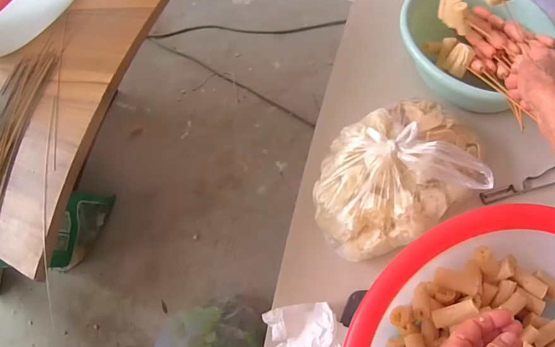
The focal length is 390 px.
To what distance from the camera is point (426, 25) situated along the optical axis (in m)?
0.545

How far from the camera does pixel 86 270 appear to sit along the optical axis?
35.08 inches

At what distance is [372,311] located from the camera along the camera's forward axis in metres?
0.338

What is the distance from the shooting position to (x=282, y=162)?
0.869 m

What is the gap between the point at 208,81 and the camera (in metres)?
1.009

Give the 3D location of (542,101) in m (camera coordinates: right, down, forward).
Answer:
(0.222, -0.064, 0.273)

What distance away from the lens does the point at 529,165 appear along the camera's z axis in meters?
0.462

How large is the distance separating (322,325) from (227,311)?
1.067 feet

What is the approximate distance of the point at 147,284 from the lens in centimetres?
83.2

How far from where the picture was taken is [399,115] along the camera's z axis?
0.478 m

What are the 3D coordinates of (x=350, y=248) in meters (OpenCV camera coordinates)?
(0.086, 0.090, 0.456)

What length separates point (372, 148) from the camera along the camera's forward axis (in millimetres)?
445

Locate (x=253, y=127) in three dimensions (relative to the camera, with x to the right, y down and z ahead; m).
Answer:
(-0.058, -0.109, 0.929)
